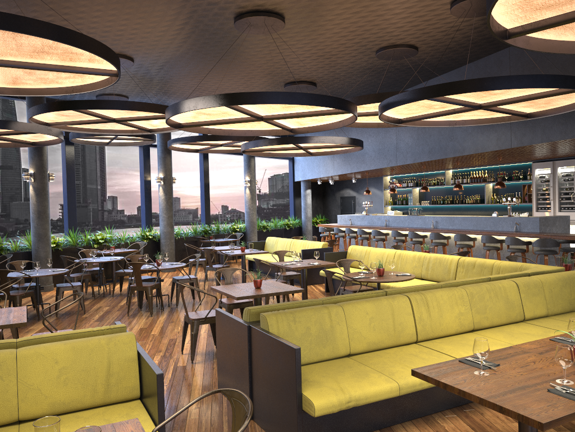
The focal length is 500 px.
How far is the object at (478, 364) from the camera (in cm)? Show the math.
Endpoints: (459, 358), (495, 368)
True size ≈ 23.8 cm
Size in pixels = √((495 - 459)² + (368 - 358)²) = 37 px
Depth = focal length · true size / size in pixels = 500 · 23.8 / 37 = 321.6 cm
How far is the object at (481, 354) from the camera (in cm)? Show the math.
Endpoints: (481, 337), (481, 375)
True size ≈ 22.6 cm
Size in pixels = 375 - 337 = 38 px
Depth = focal length · true size / size in pixels = 500 · 22.6 / 38 = 297.4 cm
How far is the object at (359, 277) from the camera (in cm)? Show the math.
Endpoints: (351, 277), (367, 276)
True size ≈ 21.6 cm
Size in pixels = √((367 - 351)² + (277 - 276)²) = 16 px
Depth = focal length · true size / size in pixels = 500 · 21.6 / 16 = 675.0 cm
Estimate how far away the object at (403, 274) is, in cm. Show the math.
Endpoints: (393, 274), (410, 273)
True size ≈ 24.5 cm
Size in pixels = √((410 - 393)² + (274 - 273)²) = 17 px
Depth = focal length · true size / size in pixels = 500 · 24.5 / 17 = 720.6 cm
